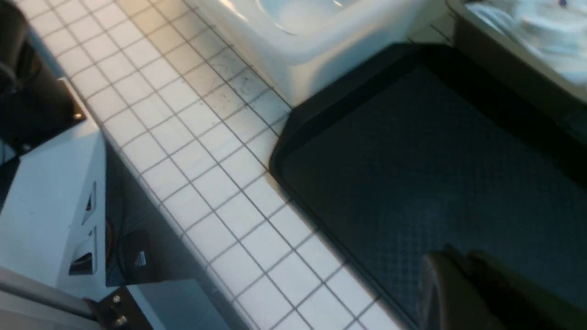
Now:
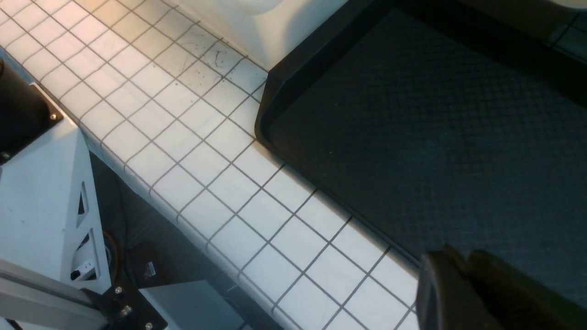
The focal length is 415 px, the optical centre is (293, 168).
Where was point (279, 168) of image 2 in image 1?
[285, 203]
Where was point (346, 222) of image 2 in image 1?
[342, 265]
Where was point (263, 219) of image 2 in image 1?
[264, 250]
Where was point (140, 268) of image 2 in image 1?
[131, 256]
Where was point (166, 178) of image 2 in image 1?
[177, 195]
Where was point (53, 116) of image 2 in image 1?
[77, 115]
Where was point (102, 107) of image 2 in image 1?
[126, 115]
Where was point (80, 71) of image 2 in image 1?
[111, 74]
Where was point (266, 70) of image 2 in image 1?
[288, 105]
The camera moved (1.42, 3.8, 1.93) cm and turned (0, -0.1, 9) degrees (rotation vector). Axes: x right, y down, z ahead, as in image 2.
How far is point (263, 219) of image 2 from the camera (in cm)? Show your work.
In image 1: (264, 250)
Lens distortion: small
Without the rotation = (264, 250) rotated by (0, 0.1, -9) degrees = (278, 253)
Parallax in y = 253 - 219 = 34 px
Pixels from centre = 253 - 168 = 85 px
Depth = (focal length * move down - pixels from centre * move ahead) / parallax = (415 * 3.8 - 85 * 1.93) / 34 = (1577 - 164.05) / 34 = 1412.95 / 34 = 41.6 cm
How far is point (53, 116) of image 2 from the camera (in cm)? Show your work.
In image 1: (77, 115)
Lens distortion: small
Without the rotation = (77, 115) rotated by (0, 0.1, -9) degrees = (72, 149)
Parallax in y = 149 - 116 = 33 px
Pixels from centre = 149 - 168 = -19 px
Depth = (focal length * move down - pixels from centre * move ahead) / parallax = (415 * 3.8 - (-19) * 1.93) / 33 = (1577 - (-36.67)) / 33 = 1613.67 / 33 = 48.9 cm
